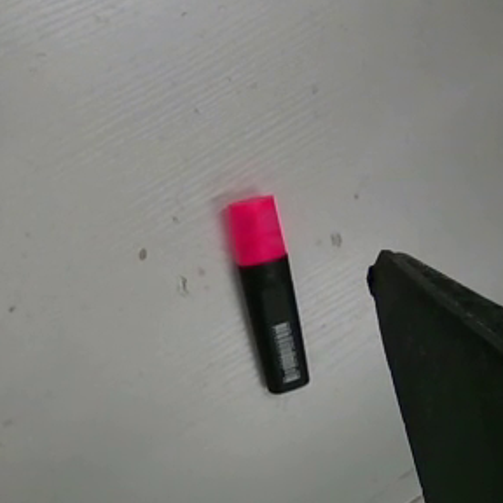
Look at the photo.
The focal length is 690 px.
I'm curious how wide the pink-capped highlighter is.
Around 2.6 cm across.
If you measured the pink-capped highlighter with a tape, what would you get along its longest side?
My estimate is 10.4 cm.
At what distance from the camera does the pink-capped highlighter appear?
Roughly 35.3 cm from the viewpoint.
